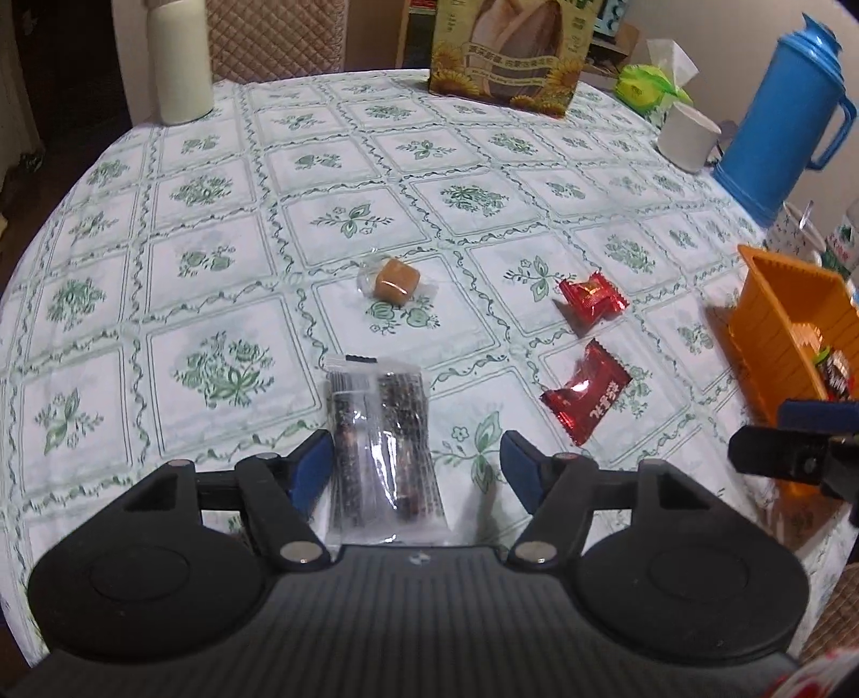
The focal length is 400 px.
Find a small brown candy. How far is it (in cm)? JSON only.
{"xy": [398, 280], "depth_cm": 22.0}
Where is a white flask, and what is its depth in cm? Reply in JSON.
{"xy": [180, 83], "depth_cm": 30.4}
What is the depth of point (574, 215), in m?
0.307
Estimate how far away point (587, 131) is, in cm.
44.4
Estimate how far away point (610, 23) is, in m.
0.953
